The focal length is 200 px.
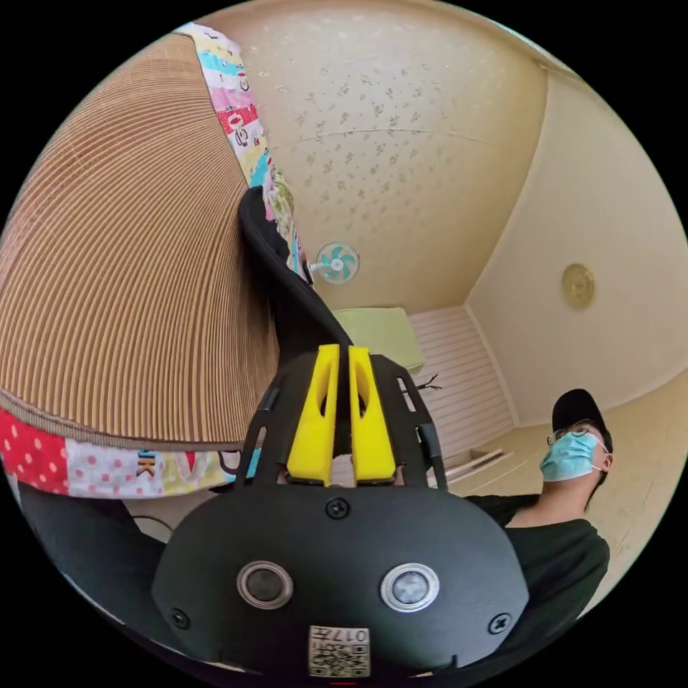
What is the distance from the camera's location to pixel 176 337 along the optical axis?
0.709 ft

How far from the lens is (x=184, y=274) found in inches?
9.48

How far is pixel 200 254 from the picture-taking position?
283mm

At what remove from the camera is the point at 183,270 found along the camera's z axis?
237 millimetres
